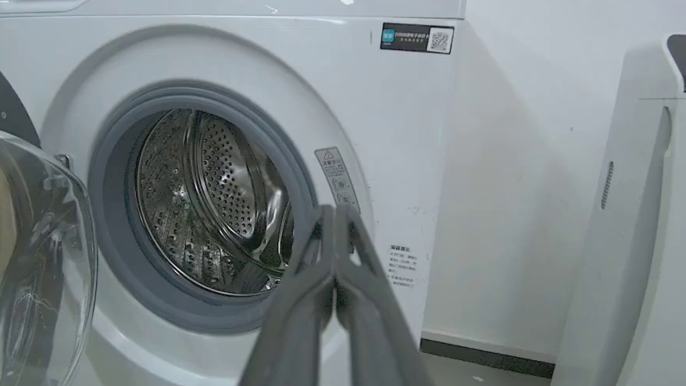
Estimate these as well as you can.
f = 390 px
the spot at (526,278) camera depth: 89.6 centimeters
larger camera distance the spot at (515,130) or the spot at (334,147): the spot at (515,130)
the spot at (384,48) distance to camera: 37.0 centimeters
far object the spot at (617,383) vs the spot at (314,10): the spot at (617,383)
